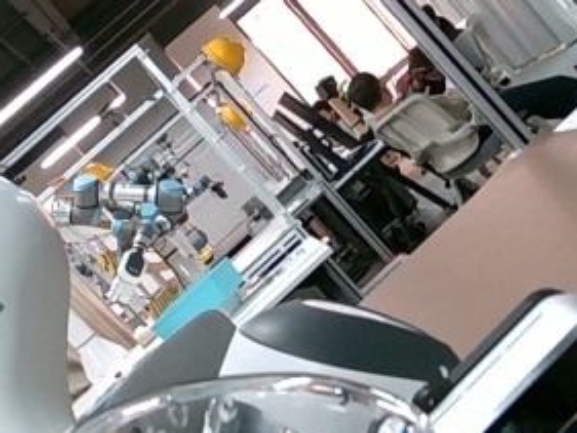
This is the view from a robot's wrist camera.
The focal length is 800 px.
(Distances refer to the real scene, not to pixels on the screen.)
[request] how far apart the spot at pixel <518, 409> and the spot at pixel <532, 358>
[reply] 1.2 centimeters
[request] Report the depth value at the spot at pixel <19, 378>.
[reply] 36.9 centimeters
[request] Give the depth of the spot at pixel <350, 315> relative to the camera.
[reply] 26.4 centimeters
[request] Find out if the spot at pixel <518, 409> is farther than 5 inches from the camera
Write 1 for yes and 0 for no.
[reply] 1
